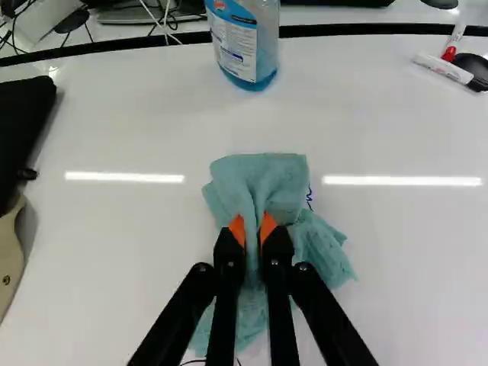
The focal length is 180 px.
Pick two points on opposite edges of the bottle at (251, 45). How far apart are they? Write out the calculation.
Real size ~ 9.6 cm
Edge pixels: (213, 45), (277, 45)
Size in pixels = 277 - 213 = 64 px
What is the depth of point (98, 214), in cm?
25.0
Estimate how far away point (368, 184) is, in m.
0.242
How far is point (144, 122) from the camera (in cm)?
29.9
